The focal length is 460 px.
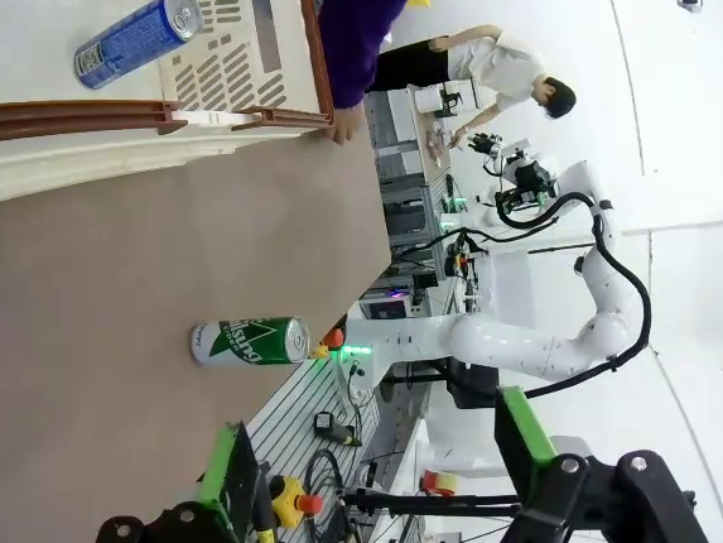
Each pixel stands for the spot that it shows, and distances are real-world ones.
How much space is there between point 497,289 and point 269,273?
1.925 metres

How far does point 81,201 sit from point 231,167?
22.8cm

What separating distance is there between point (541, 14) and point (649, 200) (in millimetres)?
1572

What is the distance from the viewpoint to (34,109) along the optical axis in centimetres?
11.8

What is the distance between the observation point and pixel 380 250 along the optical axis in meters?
1.038

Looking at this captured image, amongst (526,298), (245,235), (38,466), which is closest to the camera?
(38,466)

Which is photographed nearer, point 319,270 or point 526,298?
point 319,270

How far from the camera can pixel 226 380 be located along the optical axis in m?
0.480

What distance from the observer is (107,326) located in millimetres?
337

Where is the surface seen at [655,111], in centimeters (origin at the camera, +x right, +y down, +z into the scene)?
(212.2, -114.9, 268.2)

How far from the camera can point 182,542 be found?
0.268 feet

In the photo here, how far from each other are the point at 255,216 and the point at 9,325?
359 mm

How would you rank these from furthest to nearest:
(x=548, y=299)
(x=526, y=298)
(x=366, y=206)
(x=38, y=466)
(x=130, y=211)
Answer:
(x=548, y=299), (x=526, y=298), (x=366, y=206), (x=130, y=211), (x=38, y=466)

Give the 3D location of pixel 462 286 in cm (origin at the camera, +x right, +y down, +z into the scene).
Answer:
(52.3, 7.4, 232.7)

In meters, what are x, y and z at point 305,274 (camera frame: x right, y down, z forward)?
(-0.083, 0.005, 0.683)

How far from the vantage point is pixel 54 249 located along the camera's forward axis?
0.291 metres

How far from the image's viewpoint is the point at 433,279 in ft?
6.748

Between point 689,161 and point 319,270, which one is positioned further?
point 689,161

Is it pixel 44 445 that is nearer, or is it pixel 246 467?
pixel 246 467

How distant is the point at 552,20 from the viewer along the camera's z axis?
270.5 cm

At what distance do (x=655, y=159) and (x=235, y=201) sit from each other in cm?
334.2

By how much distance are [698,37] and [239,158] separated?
3438 mm

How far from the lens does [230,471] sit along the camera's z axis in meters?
0.111
